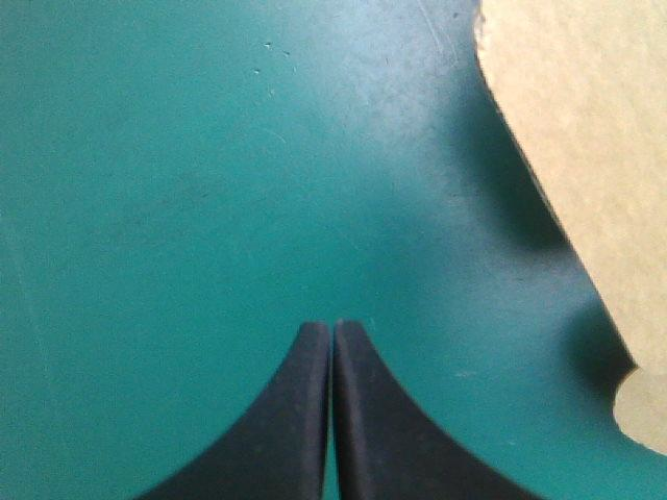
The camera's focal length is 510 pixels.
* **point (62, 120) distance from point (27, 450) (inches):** 7.4
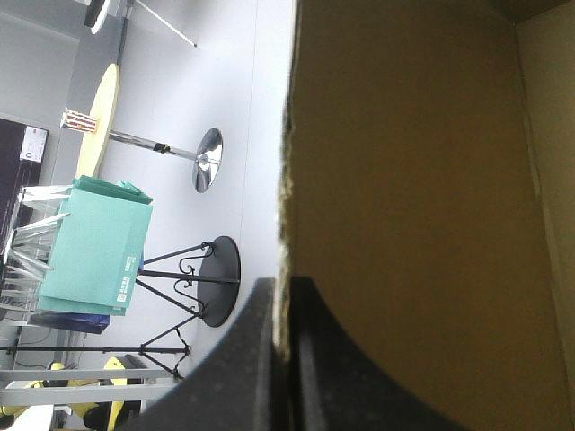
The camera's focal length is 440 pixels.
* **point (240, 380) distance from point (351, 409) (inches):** 0.7
